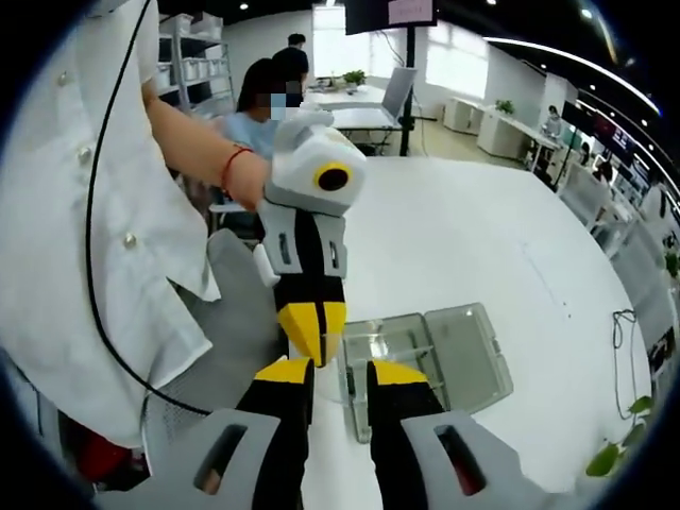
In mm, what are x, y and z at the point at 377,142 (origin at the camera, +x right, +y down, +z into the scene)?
(450, -1437, 2465)

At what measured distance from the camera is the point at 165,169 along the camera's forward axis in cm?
16.4

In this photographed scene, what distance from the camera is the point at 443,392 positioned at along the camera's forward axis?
221 millimetres

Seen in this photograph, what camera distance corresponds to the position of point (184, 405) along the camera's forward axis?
136 millimetres

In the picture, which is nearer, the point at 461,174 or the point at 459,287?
the point at 459,287

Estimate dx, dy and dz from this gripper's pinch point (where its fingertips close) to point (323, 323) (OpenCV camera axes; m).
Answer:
(-0.016, -0.017, 0.030)

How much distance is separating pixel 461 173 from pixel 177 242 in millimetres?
833

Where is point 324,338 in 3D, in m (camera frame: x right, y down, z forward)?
(-0.011, 0.054, 0.148)

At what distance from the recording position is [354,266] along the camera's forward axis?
0.408 metres

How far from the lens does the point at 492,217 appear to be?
20.23 inches

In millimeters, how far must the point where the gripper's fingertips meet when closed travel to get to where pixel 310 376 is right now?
46

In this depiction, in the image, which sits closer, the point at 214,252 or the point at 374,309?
the point at 214,252

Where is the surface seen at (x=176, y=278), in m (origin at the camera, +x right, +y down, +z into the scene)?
(-0.155, 0.018, 0.171)

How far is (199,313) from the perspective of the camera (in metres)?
0.206

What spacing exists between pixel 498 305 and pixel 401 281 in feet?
0.655

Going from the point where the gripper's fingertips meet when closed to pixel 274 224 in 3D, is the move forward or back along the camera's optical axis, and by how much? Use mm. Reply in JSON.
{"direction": "forward", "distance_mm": 38}

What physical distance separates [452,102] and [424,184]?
14.603ft

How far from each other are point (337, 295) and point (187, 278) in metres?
0.151

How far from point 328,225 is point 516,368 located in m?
0.371

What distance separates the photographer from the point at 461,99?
10.885ft

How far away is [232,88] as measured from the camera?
2.490 m

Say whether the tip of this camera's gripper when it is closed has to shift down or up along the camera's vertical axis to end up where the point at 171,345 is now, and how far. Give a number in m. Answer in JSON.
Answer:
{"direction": "down", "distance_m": 0.021}

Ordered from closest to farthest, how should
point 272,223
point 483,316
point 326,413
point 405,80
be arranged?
point 272,223
point 326,413
point 483,316
point 405,80

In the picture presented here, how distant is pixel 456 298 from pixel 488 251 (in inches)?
6.74

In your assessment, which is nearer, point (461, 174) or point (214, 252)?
point (214, 252)

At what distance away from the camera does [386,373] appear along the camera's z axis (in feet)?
0.294

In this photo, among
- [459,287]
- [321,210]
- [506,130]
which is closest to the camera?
[321,210]
